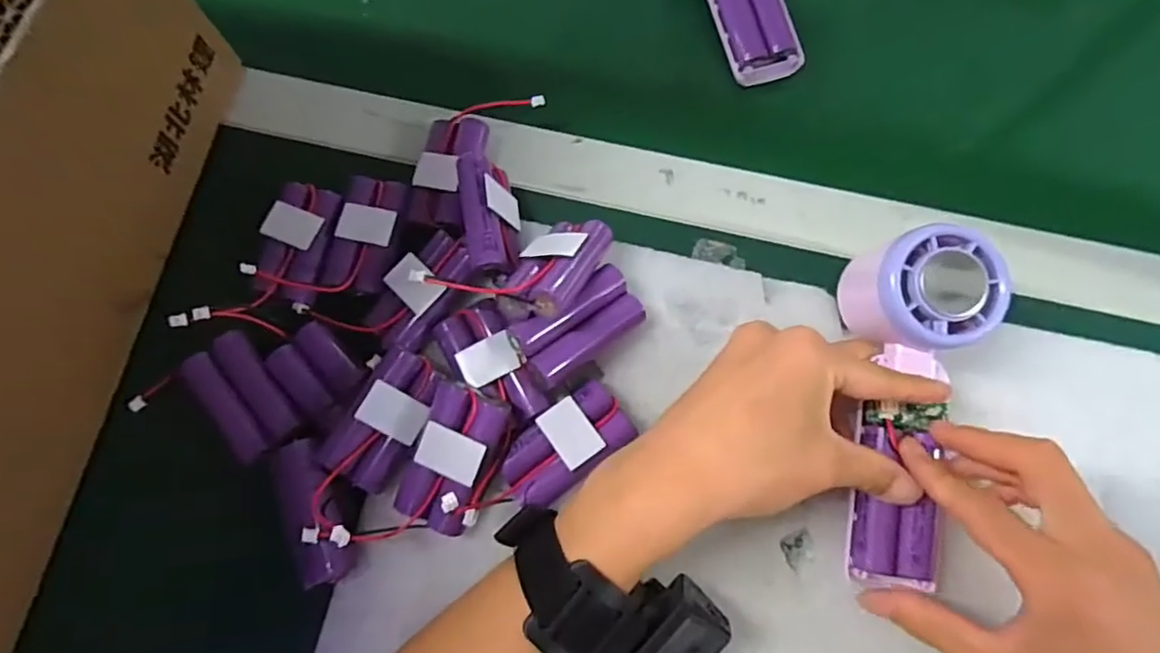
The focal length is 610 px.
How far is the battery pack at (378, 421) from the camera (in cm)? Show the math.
Edges: (425, 359), (345, 476)
Actual span ≈ 7.0 cm
Span in pixels = √((425 - 345)² + (476 - 359)²) = 142 px
Depth = focal length · actual span / span in pixels = 610 · 7.0 / 142 = 30.1 cm
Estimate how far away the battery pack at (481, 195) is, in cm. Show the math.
Edges: (477, 118), (496, 272)
Actual span ≈ 8.1 cm
Span in pixels = √((496 - 477)² + (272 - 118)²) = 155 px
Depth = focal length · actual span / span in pixels = 610 · 8.1 / 155 = 31.9 cm
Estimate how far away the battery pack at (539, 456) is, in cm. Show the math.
Edges: (504, 494), (619, 403)
Actual span ≈ 7.2 cm
Span in pixels = √((619 - 504)² + (494 - 403)²) = 147 px
Depth = focal length · actual span / span in pixels = 610 · 7.2 / 147 = 29.9 cm
